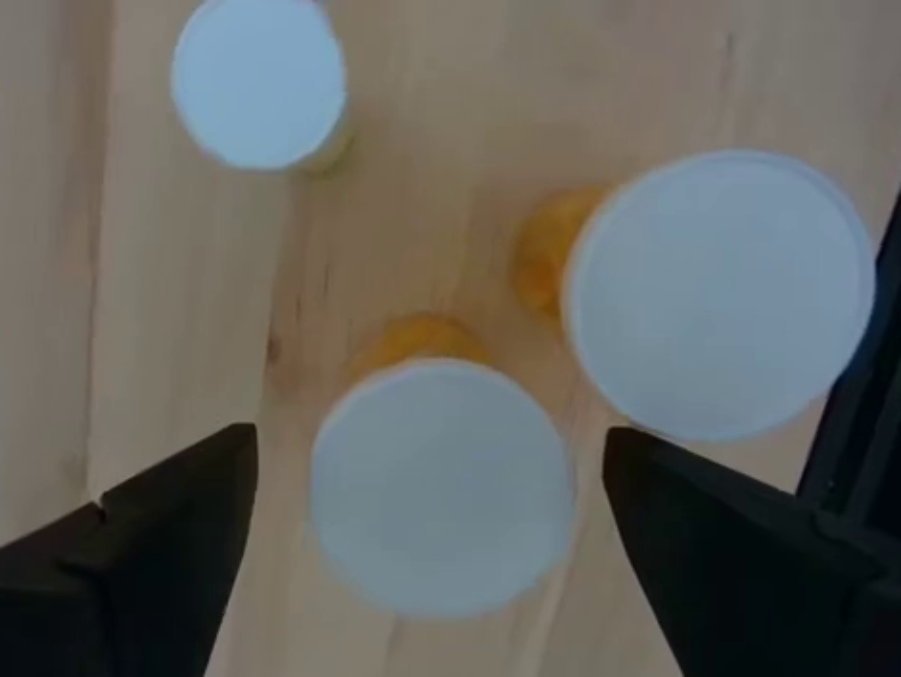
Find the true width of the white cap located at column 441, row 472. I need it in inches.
Approximately 1.7 inches
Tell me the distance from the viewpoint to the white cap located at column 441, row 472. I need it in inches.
Approximately 4.1 inches
